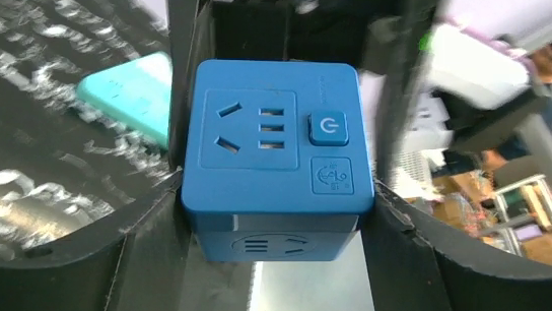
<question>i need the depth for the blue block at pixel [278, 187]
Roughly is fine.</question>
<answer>0.12 meters</answer>
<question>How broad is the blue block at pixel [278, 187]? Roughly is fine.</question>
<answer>0.06 meters</answer>
